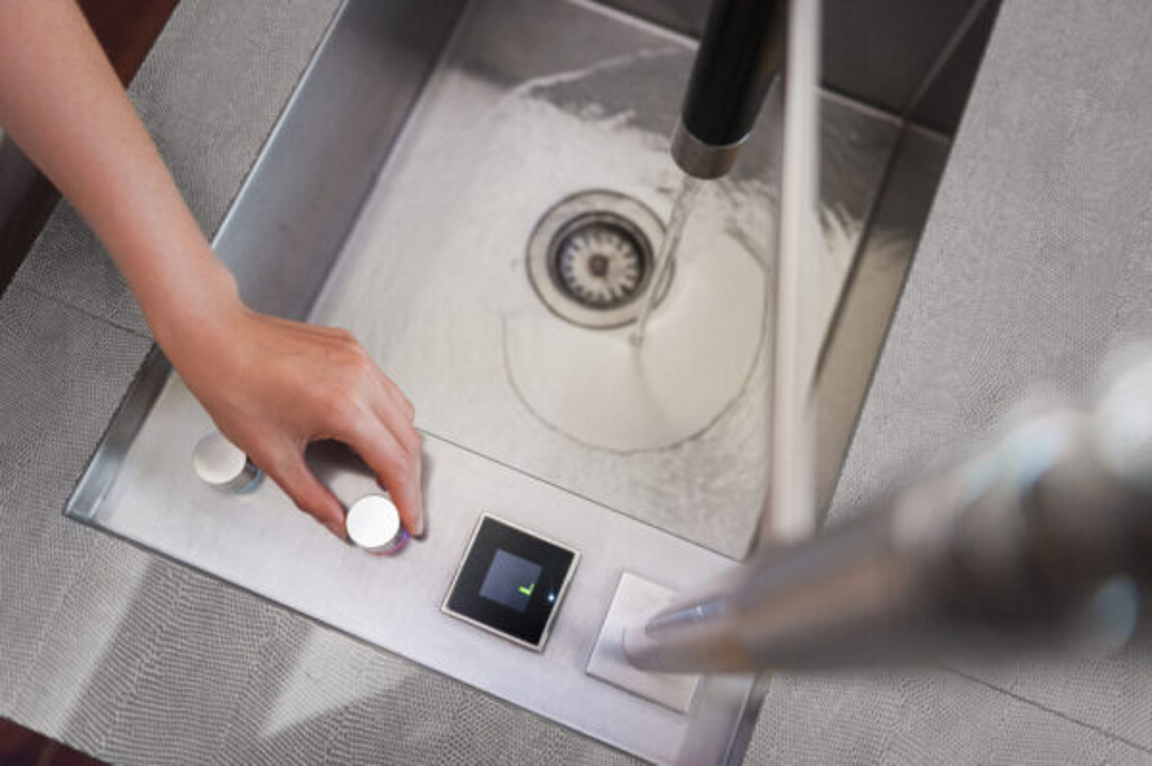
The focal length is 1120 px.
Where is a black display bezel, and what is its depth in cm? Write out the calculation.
Location: (498, 611)
Edges: (492, 517), (528, 646)
Size in pixels = √((528 − 492)² + (646 − 517)²) = 134 px
Real size ≈ 8.1 cm
Depth = focal length × real size / size in pixels = 1120 × 8.1 / 134 = 67.7 cm
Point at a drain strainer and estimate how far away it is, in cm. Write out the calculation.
Location: (596, 258)
Edges: (565, 317), (624, 196)
Size in pixels = √((624 − 565)² + (317 − 196)²) = 135 px
Real size ≈ 11.0 cm
Depth = focal length × real size / size in pixels = 1120 × 11.0 / 135 = 91.3 cm
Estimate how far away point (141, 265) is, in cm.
65.0
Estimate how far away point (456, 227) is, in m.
0.911
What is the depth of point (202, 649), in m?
0.633
